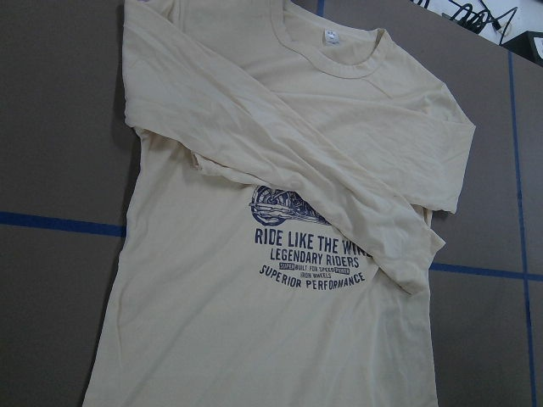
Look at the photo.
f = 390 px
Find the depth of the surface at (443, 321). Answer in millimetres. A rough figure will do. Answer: 520 mm
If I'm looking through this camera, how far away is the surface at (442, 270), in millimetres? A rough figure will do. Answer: 536 mm
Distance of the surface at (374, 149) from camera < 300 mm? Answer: no
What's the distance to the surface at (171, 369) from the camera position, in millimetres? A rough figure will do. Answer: 355 mm
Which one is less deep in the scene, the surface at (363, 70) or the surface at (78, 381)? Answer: the surface at (78, 381)
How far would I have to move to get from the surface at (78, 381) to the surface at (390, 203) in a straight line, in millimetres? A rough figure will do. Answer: 390 mm
